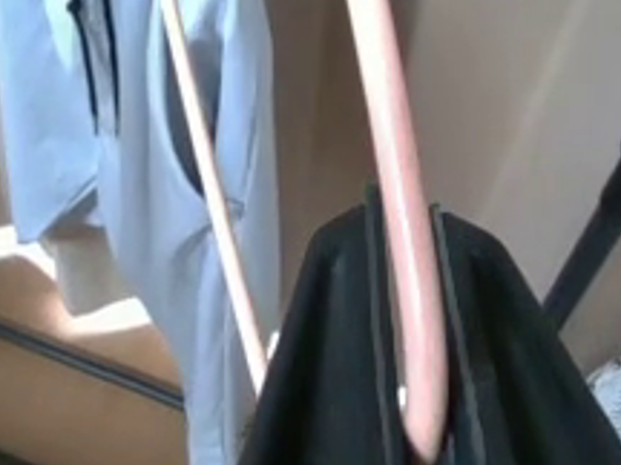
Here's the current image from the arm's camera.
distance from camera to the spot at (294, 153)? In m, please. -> approx. 0.951m
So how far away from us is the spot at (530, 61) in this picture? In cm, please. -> approx. 72.4cm
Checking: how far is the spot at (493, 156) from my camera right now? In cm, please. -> approx. 81.9cm
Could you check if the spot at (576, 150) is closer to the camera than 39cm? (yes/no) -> no
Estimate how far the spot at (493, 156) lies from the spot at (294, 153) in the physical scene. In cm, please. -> approx. 22.0cm
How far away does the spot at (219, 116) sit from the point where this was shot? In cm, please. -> approx. 37.2cm
